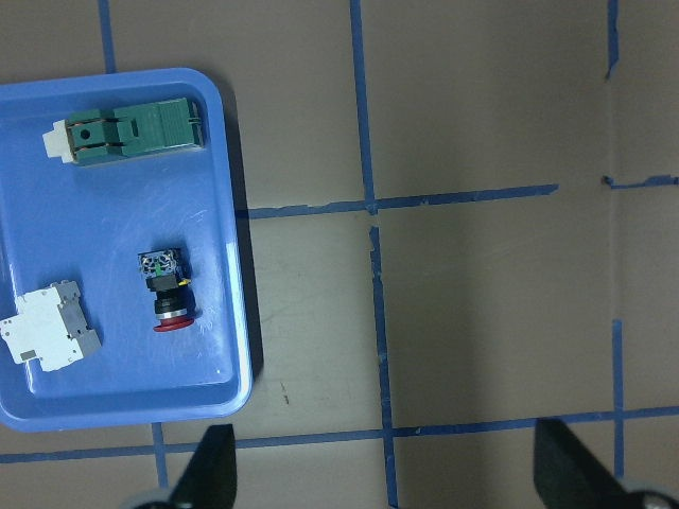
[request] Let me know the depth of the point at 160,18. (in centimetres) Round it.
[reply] approx. 47 centimetres
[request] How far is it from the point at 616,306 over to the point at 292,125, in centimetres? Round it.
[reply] approx. 37 centimetres
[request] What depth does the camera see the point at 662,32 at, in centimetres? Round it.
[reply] approx. 47 centimetres
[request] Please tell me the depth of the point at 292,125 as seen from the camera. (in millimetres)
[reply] approx. 480 millimetres
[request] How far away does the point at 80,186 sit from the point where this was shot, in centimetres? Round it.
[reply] approx. 49 centimetres
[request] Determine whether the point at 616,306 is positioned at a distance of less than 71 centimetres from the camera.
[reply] yes
